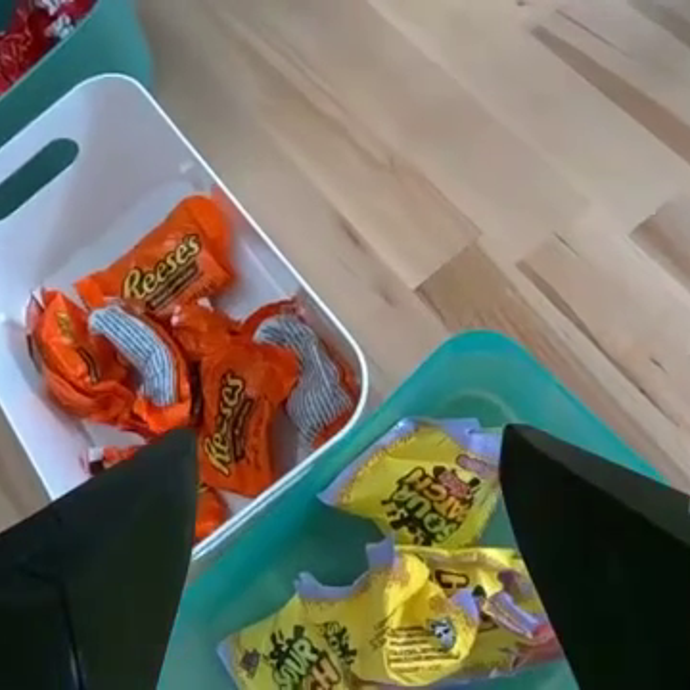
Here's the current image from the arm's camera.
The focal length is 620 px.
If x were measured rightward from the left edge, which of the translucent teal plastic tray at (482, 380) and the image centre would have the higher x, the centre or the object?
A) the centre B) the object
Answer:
B
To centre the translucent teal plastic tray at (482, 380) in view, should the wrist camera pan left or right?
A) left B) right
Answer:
B
